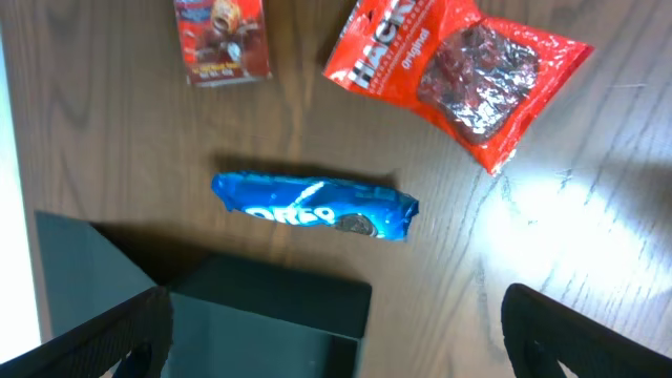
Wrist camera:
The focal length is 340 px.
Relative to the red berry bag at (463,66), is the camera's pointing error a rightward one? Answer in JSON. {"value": "no"}
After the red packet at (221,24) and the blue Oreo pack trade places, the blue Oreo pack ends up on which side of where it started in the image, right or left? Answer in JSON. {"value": "left"}
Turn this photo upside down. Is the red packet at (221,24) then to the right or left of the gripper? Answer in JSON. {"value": "right"}
